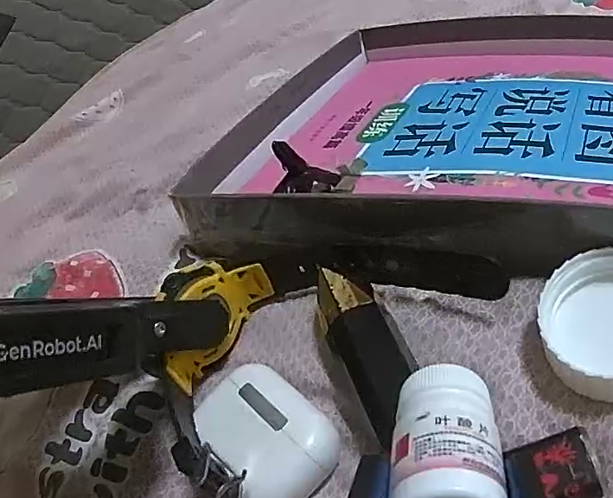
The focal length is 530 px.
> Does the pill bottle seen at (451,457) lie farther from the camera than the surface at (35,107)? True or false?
False
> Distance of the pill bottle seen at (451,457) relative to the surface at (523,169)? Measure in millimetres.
170 mm
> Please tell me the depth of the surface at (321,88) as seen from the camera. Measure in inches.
14.4 in
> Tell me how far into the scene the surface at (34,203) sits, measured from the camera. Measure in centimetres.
42.9 cm
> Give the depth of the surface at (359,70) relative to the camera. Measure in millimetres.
397 mm
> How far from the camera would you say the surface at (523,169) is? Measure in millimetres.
229 mm
